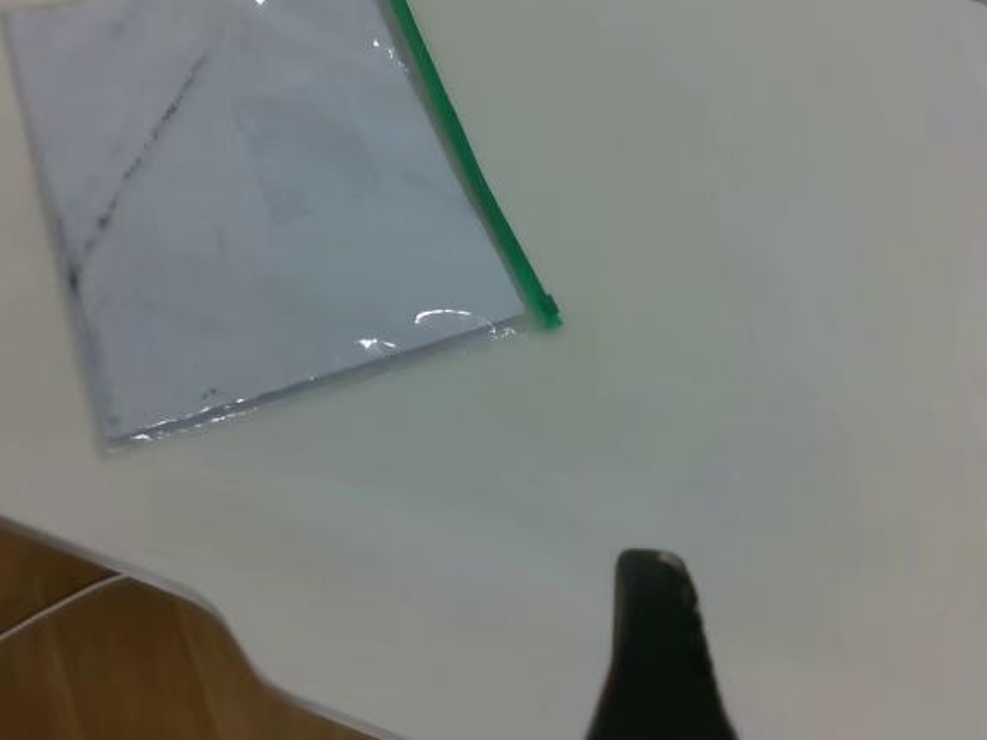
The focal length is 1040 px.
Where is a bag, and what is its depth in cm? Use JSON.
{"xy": [266, 209], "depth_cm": 57.8}
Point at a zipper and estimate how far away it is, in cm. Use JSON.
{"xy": [458, 141], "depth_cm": 61.5}
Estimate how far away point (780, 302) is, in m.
0.572
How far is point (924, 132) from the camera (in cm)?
64.9
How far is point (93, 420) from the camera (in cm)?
50.3
